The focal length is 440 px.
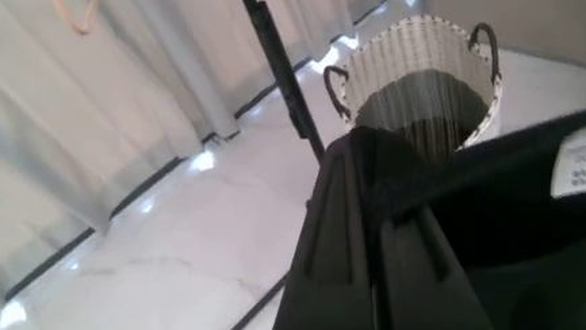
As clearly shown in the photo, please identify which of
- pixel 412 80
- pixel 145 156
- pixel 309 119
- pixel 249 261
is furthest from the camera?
pixel 145 156

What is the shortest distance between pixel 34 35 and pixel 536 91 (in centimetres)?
149.4

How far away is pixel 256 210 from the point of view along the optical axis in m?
1.405

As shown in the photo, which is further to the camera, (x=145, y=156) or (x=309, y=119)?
(x=145, y=156)

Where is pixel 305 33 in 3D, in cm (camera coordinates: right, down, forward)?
(5.1, -51.7, 171.6)

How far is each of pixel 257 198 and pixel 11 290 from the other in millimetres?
840

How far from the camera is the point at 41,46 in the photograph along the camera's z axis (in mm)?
1257

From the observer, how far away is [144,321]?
49.93 inches

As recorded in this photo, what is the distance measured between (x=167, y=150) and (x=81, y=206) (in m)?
0.332

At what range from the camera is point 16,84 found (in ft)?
4.154

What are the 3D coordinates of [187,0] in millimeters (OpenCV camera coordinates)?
(-330, -520, 1401)

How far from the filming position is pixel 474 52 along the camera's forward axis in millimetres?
895

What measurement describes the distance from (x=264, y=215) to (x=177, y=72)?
54.8cm

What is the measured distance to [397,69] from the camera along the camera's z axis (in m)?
1.124

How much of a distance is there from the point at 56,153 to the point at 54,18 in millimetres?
412

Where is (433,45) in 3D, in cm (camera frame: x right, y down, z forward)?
(35.2, -29.9, 107.0)

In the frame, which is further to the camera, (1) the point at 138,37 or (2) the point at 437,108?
(1) the point at 138,37

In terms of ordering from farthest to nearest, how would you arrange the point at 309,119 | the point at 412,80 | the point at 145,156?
the point at 145,156, the point at 412,80, the point at 309,119

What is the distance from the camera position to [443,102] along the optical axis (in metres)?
1.162

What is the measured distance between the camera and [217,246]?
1.361m

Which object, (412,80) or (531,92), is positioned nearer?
(412,80)

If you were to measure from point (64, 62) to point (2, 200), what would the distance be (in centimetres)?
45.8

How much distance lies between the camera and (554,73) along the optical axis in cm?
137.5
